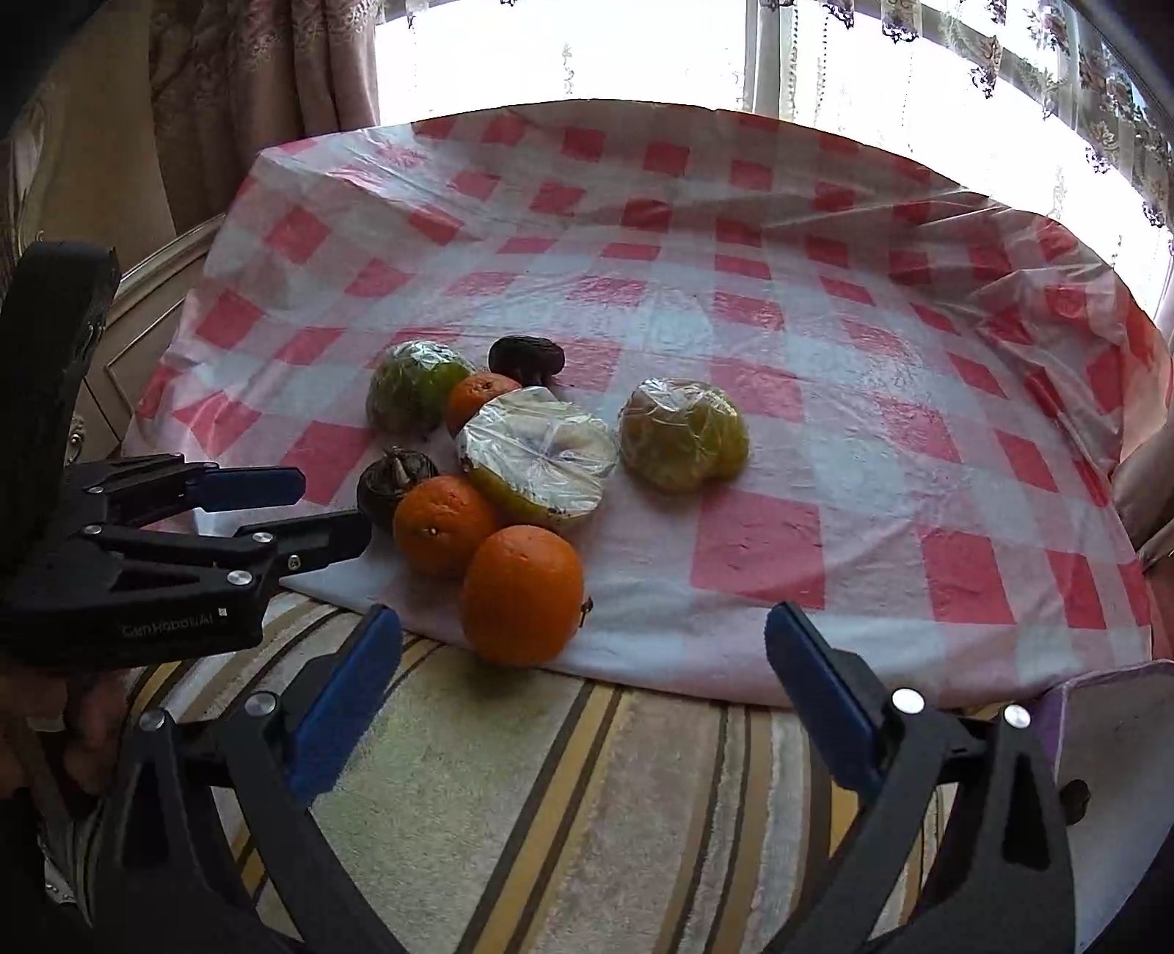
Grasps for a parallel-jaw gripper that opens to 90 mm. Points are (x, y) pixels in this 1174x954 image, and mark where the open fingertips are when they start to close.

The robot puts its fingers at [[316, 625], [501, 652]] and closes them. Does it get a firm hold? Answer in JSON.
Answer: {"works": false, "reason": "finger_hits_object"}

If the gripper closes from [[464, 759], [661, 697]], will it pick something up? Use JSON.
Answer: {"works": false, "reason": "misses"}

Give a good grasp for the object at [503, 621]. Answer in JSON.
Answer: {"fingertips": [[439, 643], [616, 593]]}

